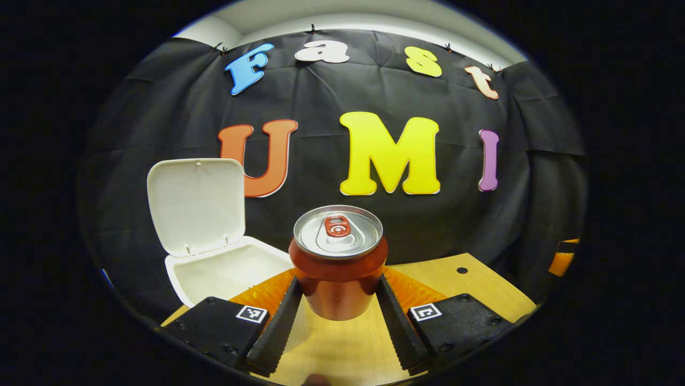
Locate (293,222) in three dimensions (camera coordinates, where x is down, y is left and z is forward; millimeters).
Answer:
(91, 155, 532)

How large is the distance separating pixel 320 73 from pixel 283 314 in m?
0.73

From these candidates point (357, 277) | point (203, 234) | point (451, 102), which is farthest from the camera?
point (451, 102)

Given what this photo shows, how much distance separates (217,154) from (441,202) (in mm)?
829

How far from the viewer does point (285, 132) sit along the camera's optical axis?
493 millimetres

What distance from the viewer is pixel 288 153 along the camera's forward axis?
501 mm

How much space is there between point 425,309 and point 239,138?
652mm

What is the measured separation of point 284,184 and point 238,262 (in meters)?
0.30

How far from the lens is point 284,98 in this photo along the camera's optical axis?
1.623 ft

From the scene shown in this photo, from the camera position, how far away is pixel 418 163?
51.2 cm

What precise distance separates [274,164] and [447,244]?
734mm

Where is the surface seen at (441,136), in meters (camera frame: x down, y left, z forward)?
(-0.248, -0.355, 0.500)

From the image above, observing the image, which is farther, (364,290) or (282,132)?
(282,132)

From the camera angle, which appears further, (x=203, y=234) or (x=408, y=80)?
(x=408, y=80)

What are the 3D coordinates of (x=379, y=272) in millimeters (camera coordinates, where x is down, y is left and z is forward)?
(54, -24, 98)

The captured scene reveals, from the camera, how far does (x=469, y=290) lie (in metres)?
0.39

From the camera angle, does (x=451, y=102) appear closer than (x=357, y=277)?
No

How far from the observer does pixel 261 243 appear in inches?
11.92

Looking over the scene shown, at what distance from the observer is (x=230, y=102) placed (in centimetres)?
47.9

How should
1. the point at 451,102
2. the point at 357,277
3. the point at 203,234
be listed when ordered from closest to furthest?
1. the point at 357,277
2. the point at 203,234
3. the point at 451,102

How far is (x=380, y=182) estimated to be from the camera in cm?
52.0

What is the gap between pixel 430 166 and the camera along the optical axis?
1.693ft

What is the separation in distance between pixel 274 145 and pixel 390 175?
38.4cm
